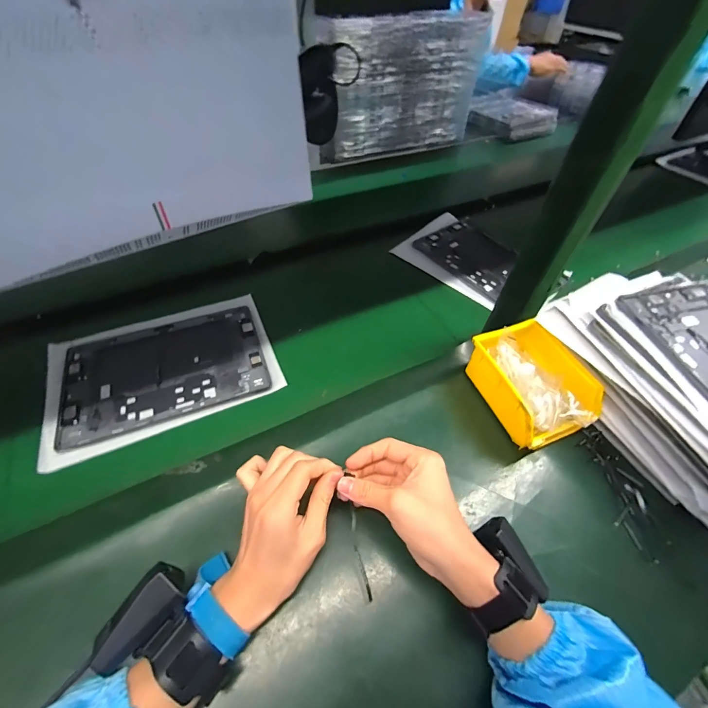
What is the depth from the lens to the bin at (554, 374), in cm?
43.9
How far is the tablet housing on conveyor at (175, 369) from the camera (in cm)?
48.1
